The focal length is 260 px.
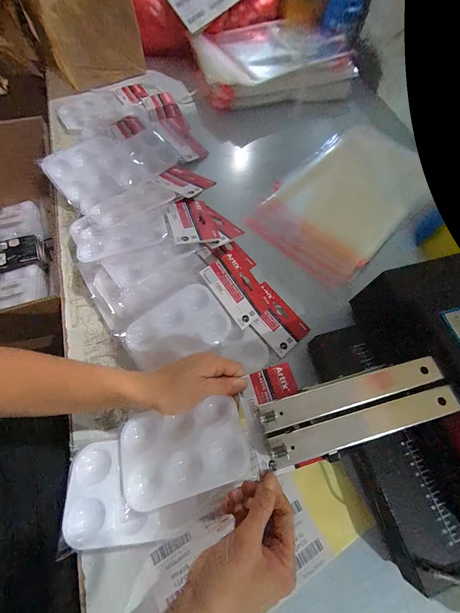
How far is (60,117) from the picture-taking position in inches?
20.37

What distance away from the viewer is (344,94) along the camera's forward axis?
58.6cm

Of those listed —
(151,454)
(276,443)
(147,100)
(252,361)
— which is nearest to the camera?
(276,443)

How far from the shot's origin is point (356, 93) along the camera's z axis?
61.4 cm

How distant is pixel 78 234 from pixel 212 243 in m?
0.20

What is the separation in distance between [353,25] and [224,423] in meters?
0.89

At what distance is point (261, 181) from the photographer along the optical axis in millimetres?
595

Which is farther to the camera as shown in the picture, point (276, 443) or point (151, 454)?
point (151, 454)

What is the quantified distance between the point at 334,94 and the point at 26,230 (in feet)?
2.61

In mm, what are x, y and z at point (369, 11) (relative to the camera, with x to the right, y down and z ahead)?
(316, -665, 578)

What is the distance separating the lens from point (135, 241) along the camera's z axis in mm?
353

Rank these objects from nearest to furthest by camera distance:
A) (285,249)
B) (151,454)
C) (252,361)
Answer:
(151,454) → (252,361) → (285,249)

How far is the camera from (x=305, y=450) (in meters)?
0.23

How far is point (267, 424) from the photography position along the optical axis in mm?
239

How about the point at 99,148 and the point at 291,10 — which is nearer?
the point at 99,148

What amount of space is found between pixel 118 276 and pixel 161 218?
0.11 meters

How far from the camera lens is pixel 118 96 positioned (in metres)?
0.56

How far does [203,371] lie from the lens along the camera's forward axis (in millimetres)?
260

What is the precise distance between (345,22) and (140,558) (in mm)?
1037

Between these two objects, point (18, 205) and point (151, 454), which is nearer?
point (151, 454)

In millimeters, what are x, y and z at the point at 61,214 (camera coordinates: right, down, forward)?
(-290, -159, 442)

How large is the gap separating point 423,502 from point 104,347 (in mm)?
414

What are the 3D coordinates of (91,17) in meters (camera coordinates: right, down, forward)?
(-0.262, -0.546, 0.484)
